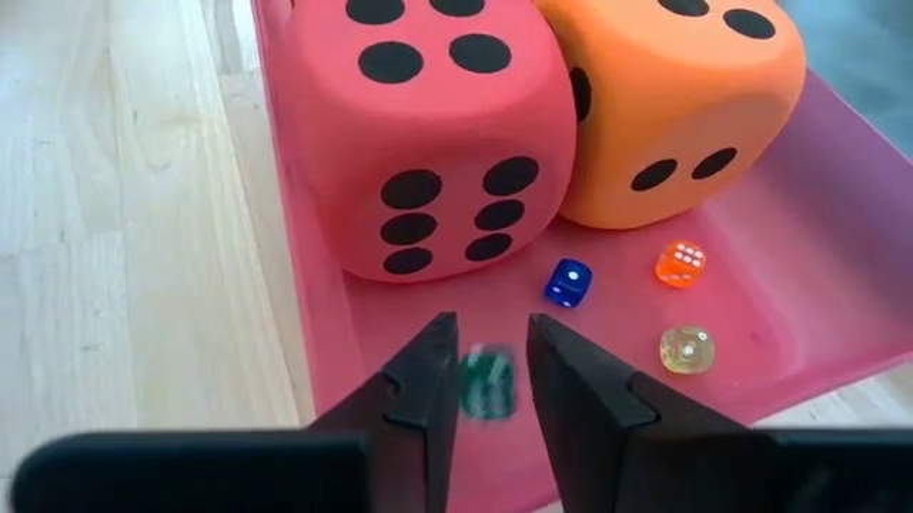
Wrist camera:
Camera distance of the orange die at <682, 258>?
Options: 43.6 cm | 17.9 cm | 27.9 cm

17.9 cm

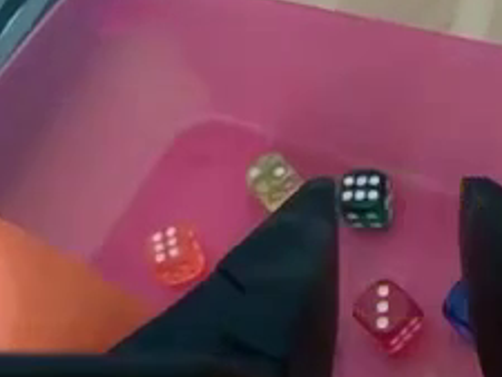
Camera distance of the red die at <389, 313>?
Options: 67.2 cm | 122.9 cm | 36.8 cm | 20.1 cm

20.1 cm

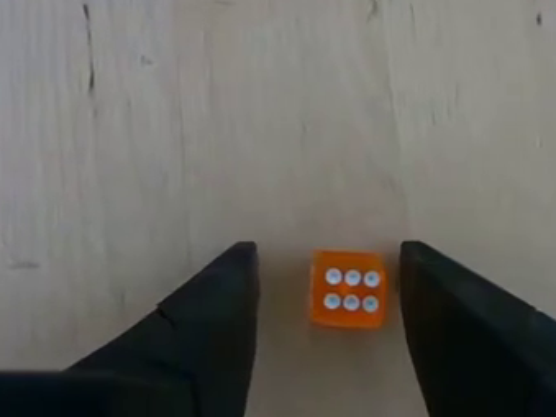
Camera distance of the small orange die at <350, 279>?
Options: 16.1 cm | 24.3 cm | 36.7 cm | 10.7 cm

10.7 cm

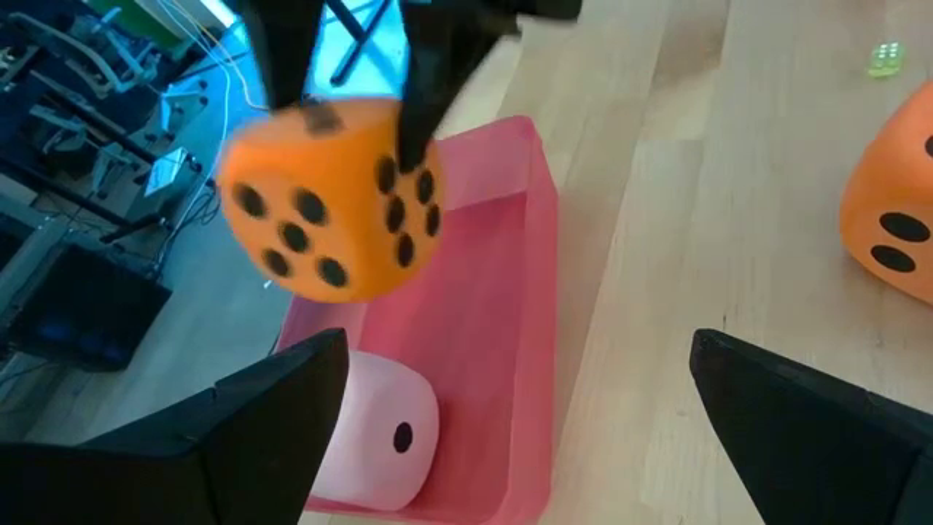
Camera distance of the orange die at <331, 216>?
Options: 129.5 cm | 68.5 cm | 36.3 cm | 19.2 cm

19.2 cm

